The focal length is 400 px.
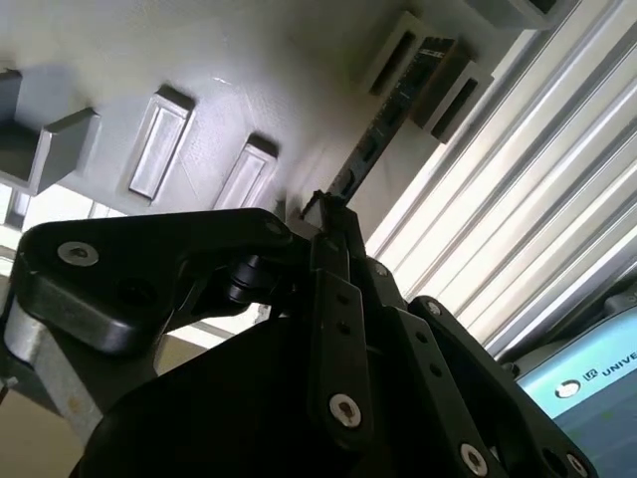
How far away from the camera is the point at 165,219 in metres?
0.092

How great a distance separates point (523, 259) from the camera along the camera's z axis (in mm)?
262

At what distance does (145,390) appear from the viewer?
6.0 cm

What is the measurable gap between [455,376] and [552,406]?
0.779ft

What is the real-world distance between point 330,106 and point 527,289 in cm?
19.0

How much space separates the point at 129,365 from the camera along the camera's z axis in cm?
6.7

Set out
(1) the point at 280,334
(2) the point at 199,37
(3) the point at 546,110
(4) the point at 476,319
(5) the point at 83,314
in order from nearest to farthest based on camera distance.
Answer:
(5) the point at 83,314
(1) the point at 280,334
(2) the point at 199,37
(3) the point at 546,110
(4) the point at 476,319

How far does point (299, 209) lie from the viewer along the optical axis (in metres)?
0.224

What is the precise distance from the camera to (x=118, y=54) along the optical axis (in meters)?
0.179

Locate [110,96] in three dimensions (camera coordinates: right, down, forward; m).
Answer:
(-0.099, -0.069, 0.188)

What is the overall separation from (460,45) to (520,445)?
0.573ft

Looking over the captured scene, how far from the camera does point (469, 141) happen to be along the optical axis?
0.721 ft

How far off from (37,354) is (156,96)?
5.68 inches

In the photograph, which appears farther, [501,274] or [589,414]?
[589,414]

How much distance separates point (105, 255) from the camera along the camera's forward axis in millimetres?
74

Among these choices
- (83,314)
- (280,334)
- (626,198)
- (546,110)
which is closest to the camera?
(83,314)

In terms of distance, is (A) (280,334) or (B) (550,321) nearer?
(A) (280,334)

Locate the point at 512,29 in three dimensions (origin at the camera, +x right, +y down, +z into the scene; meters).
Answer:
(0.092, -0.098, 0.184)

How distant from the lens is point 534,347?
30.4cm

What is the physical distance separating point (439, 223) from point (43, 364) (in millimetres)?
218

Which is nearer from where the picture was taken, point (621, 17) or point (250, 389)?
point (250, 389)

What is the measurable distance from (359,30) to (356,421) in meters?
0.174

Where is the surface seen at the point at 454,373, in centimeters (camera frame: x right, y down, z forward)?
(3.5, 3.5, 10.0)
